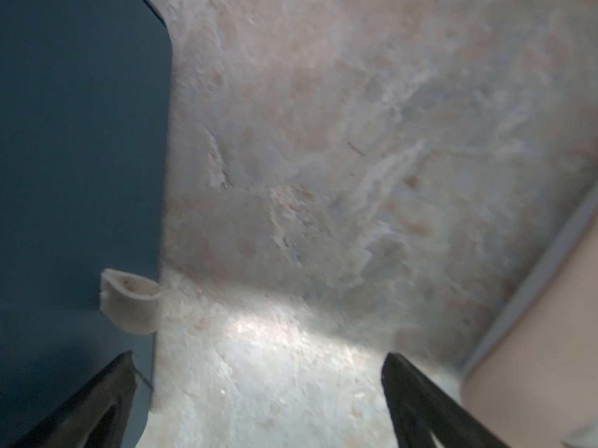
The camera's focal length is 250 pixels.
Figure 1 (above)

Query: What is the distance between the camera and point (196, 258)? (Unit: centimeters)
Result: 11.7 centimeters, roughly.
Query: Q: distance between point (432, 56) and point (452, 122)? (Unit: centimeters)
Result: Roughly 2.3 centimeters.
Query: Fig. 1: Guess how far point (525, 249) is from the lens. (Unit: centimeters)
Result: Roughly 10.4 centimeters.
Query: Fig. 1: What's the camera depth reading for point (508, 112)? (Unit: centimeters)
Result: Point (508, 112) sits about 9.8 centimeters away.
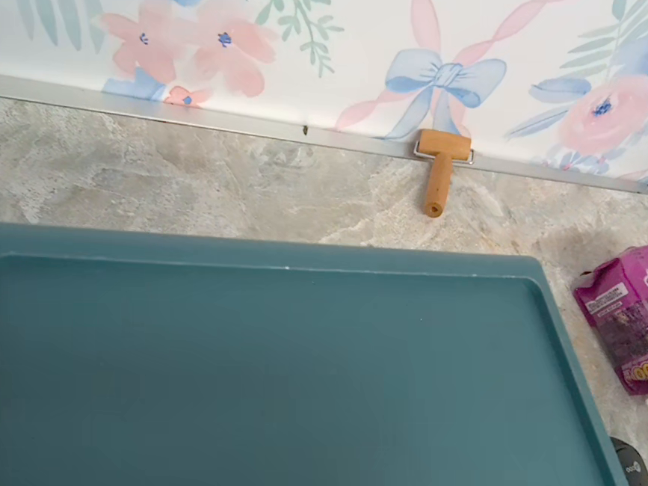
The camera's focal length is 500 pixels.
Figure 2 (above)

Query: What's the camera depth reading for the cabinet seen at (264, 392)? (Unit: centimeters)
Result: Looks like 14.0 centimeters.
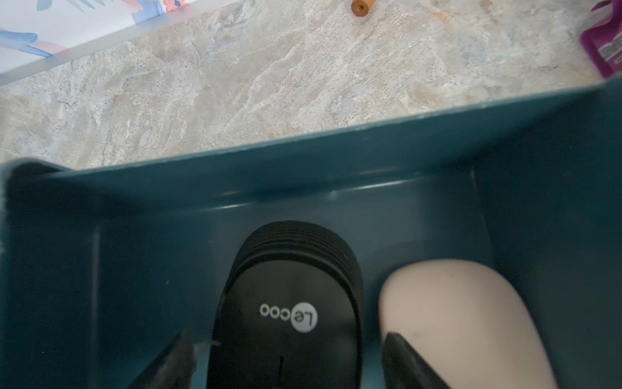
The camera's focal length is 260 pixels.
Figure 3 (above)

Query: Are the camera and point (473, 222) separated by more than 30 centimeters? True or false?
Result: false
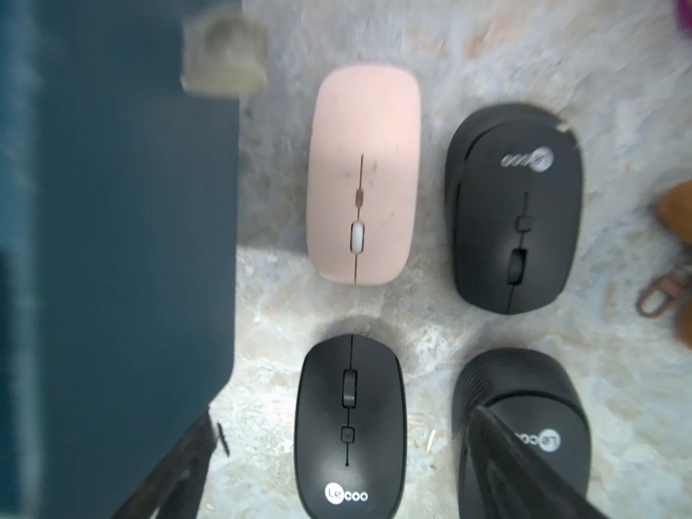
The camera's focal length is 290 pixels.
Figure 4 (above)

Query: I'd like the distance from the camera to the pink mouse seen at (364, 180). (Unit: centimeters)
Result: Its depth is about 14.4 centimeters.
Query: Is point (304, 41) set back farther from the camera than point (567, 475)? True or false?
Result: true
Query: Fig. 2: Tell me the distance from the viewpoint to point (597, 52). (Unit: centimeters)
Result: I'd estimate 58.3 centimeters.
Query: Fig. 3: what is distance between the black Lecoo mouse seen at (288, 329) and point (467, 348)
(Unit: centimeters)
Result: I get 6.9 centimeters.
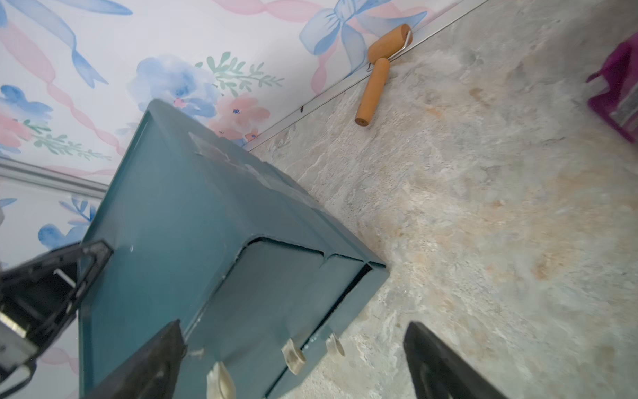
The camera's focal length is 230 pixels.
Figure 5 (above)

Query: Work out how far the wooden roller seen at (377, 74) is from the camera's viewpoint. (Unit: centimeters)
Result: Close to 34.5 centimeters.
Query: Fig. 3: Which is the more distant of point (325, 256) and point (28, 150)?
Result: That's point (28, 150).
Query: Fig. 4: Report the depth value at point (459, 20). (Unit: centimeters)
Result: It's roughly 16.3 centimeters from the lens.
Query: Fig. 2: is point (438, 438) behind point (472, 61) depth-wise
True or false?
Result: false
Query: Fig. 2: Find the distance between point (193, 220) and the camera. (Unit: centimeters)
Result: I'd say 42.5 centimeters.
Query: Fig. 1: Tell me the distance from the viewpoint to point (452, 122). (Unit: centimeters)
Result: Roughly 10.0 centimeters.
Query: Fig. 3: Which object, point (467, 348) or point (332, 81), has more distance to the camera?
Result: Point (332, 81) is farther.
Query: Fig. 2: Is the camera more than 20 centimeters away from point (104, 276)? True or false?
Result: false
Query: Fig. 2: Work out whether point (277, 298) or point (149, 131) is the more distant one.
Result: Point (149, 131) is the more distant one.
